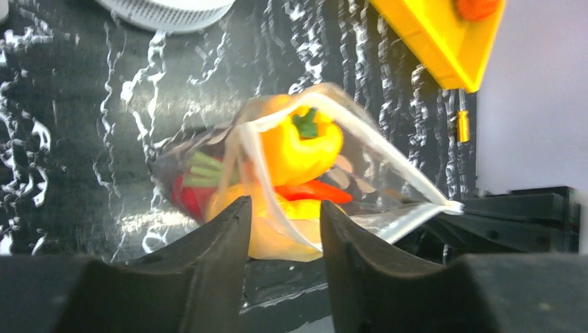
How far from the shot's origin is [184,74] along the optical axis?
1.154 feet

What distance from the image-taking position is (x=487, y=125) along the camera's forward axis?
0.75 metres

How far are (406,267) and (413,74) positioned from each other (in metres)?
0.59

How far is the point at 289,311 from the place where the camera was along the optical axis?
44.3 cm

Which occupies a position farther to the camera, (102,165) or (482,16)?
(482,16)

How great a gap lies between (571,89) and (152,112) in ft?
2.62

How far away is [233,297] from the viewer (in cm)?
11.2

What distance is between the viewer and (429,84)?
0.61m

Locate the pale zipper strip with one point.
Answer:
(260, 161)

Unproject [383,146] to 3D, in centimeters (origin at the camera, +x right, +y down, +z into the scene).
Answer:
(7.6, -1.9, 24.3)

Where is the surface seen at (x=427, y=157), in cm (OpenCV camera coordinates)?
(28.5, -2.4, 61.3)

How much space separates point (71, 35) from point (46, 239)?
202 millimetres

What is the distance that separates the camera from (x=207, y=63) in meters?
0.36

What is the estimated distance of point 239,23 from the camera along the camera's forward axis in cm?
38.6

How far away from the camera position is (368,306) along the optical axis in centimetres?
6.5

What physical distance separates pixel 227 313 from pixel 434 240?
556 millimetres

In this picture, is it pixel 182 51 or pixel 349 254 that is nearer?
pixel 349 254

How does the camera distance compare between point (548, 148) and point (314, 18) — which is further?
point (548, 148)
